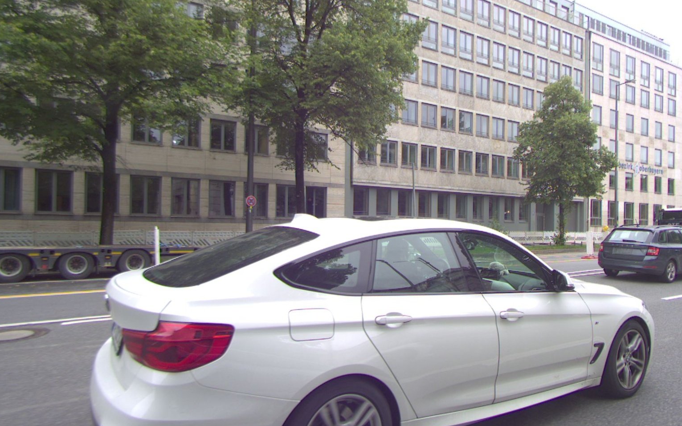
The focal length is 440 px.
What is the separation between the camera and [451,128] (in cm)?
3351

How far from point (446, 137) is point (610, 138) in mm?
23820

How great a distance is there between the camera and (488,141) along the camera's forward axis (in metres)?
35.5

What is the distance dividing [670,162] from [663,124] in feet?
14.3

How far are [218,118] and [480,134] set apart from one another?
2054 cm

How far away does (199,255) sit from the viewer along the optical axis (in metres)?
2.19

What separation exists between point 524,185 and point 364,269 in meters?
34.6

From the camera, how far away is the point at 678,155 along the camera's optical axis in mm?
51316

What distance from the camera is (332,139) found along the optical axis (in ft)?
93.9

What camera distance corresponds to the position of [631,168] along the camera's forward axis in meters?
46.2

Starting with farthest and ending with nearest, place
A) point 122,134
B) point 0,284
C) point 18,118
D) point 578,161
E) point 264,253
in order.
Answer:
1. point 578,161
2. point 122,134
3. point 18,118
4. point 0,284
5. point 264,253

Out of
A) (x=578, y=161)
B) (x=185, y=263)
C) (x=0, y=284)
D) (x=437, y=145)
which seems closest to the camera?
(x=185, y=263)

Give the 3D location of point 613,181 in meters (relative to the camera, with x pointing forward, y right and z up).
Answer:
(39.88, 25.51, 2.86)

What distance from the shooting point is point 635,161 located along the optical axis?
46542 mm

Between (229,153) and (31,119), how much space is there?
1171cm

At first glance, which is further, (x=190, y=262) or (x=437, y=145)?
(x=437, y=145)

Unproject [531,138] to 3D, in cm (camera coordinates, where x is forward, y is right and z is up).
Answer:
(3135, 1387, 520)

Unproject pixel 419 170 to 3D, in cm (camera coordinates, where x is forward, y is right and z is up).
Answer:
(3199, 582, 297)

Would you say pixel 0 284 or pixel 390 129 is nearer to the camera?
pixel 0 284

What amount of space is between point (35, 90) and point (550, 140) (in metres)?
29.6

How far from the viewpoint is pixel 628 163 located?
4581 cm

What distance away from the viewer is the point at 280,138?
70.9 feet

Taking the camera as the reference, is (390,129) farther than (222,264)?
Yes
